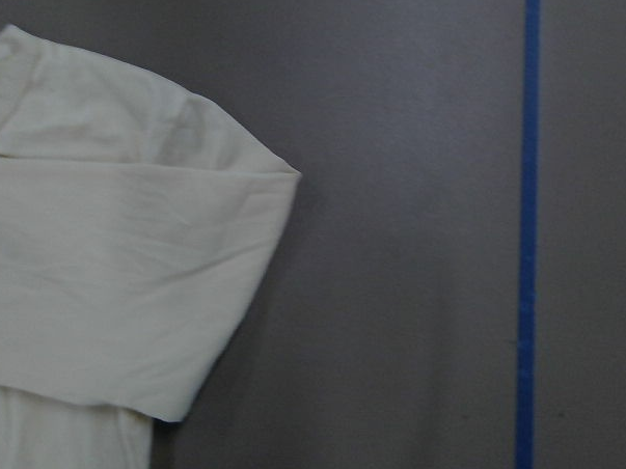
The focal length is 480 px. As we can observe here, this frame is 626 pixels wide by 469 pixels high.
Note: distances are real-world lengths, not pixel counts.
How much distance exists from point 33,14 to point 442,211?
302 mm

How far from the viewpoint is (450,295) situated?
0.28 m

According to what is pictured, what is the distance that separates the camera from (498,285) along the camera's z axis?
11.27 inches

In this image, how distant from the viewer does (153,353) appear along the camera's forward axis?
0.27m

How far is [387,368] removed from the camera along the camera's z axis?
27.7cm

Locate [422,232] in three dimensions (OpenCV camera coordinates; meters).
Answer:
(0.067, -0.001, 0.293)

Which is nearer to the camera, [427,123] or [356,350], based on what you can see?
[356,350]

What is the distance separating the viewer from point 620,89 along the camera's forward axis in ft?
1.01

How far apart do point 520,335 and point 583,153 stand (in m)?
0.12

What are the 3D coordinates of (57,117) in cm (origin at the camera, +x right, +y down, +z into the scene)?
(-16.3, -7.5, 30.9)

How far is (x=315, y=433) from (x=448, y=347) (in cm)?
9.1

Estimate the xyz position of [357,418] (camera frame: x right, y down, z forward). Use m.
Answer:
(0.025, 0.105, 0.272)

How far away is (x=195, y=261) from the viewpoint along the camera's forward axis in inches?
11.15

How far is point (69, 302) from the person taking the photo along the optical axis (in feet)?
0.92

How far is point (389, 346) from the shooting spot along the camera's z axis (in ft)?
0.92

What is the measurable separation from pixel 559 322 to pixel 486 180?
0.10 meters

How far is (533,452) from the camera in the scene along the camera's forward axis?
0.878 ft

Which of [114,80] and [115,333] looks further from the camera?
[114,80]

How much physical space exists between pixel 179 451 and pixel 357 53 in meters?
0.27

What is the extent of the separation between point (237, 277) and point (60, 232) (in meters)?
0.11
